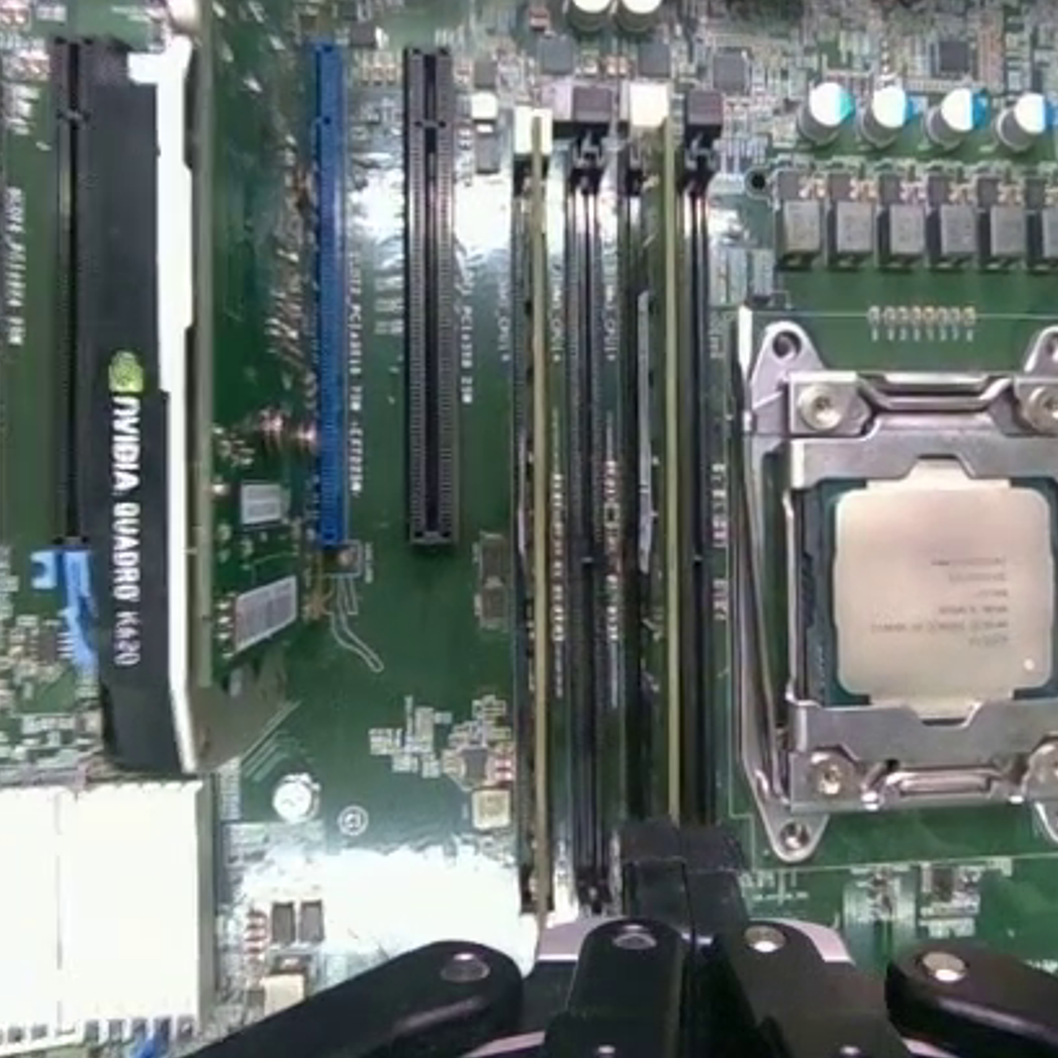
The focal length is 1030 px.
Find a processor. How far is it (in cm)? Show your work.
Position in the image: (934, 592)
Endpoints: (942, 462), (942, 719)
Span in the image = 719 − 462 = 257 px
True span ≈ 4.9 cm
Depth = focal length × true span / span in the image = 1030 × 4.9 / 257 = 19.6 cm
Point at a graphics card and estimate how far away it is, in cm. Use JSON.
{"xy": [141, 543], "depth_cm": 11.9}
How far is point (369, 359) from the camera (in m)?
0.191
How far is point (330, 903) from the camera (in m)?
0.187
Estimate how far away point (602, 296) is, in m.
0.193
